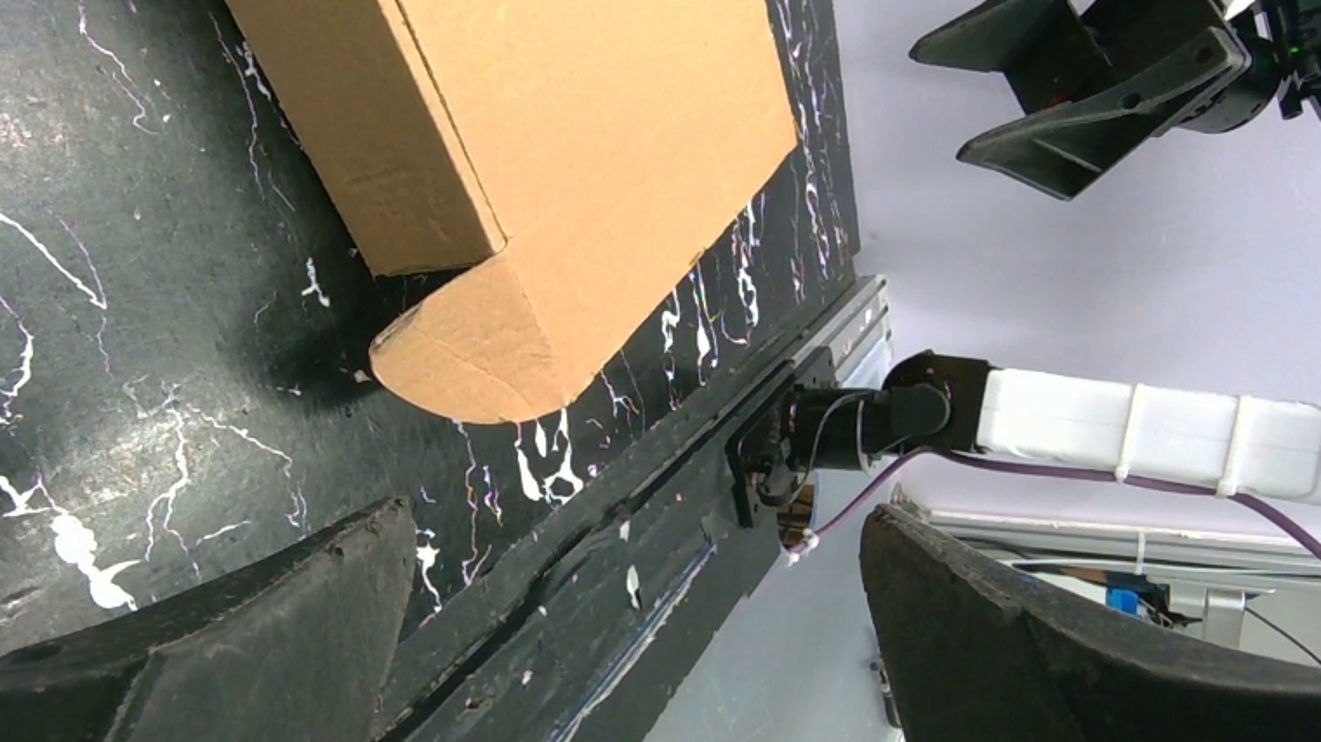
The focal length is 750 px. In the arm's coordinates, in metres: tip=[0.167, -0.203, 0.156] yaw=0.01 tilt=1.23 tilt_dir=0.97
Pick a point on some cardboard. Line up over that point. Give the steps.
Cardboard: at (550, 138)
Going straight down, the gripper lands at: (231, 483)
Gap right in the picture ≈ 0.068 m
Gap up in the picture ≈ 0.113 m
Picture right, in the arm's axes = (cos(yaw), sin(yaw)) = (cos(0.01), sin(0.01)) = (1.000, 0.010)
Picture up, in the arm's axes = (-sin(yaw), cos(yaw)) = (-0.010, 1.000)
Move = gap right × picture right + gap up × picture up = 0.068 × (1.000, 0.010) + 0.113 × (-0.010, 1.000) = (0.067, 0.114) m
New position = tip + move = (0.167, -0.203) + (0.067, 0.114) = (0.234, -0.089) m
Distance to move = √(0.067² + 0.114²) = 0.132 m
Lined up before the move (within 0.02 m)? 0.132 ≥ 0.02, so no
